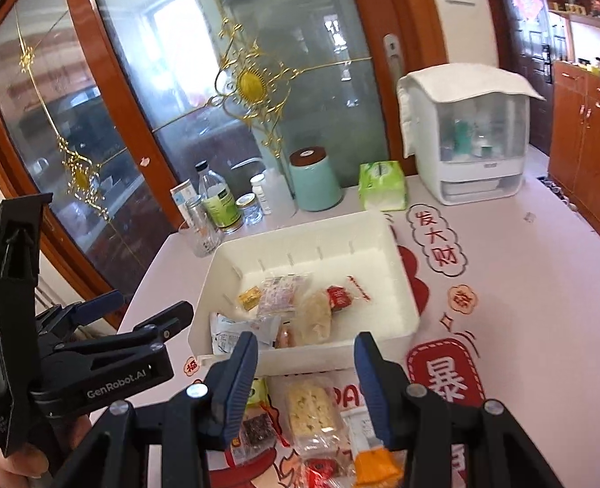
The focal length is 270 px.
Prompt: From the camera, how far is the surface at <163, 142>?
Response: 0.659 meters

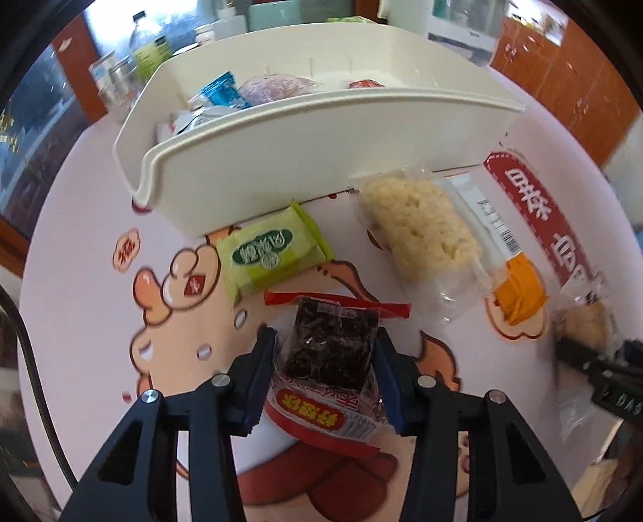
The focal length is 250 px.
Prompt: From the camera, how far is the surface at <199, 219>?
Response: 0.144 meters

